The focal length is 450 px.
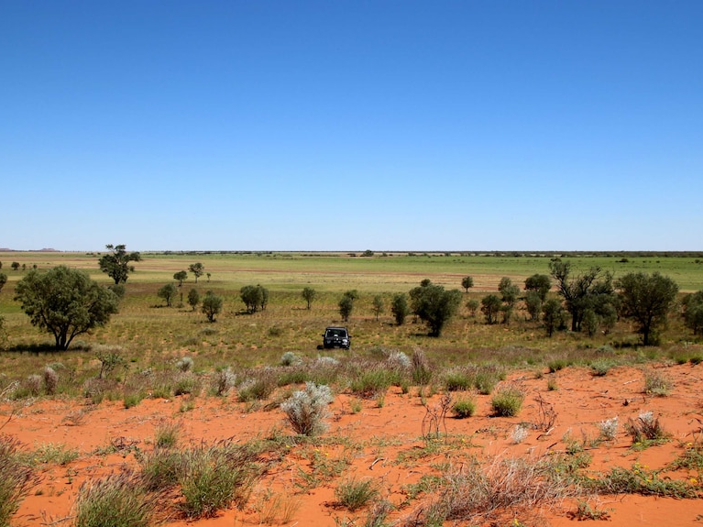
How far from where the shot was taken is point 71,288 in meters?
32.0

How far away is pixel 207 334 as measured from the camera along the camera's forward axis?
1585 inches

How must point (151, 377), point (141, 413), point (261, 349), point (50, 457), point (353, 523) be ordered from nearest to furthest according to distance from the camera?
point (353, 523)
point (50, 457)
point (141, 413)
point (151, 377)
point (261, 349)

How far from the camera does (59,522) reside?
492cm

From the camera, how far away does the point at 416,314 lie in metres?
51.2

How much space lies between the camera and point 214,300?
51201 mm

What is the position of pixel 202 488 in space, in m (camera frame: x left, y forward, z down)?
(1.79, 5.40, 2.70)

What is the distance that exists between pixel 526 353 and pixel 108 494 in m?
24.5

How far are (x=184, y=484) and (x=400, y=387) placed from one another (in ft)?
26.8

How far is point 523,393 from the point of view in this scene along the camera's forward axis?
37.2 ft

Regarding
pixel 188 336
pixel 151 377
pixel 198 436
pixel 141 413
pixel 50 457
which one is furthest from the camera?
pixel 188 336

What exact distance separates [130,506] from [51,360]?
27.8 meters

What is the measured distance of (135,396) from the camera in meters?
12.1

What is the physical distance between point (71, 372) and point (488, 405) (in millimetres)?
16532

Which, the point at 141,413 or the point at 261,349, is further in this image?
the point at 261,349

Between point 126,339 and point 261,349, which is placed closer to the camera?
point 261,349

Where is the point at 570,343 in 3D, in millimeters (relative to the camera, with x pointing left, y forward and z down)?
(-17279, 36354, 6334)

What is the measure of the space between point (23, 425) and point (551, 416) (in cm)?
1116

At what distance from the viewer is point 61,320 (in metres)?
31.0

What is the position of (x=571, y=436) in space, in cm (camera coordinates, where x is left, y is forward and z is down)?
(-372, 780, 294)

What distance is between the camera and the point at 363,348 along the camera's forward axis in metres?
32.1

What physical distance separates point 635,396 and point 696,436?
4.15 m

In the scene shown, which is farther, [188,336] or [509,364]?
[188,336]
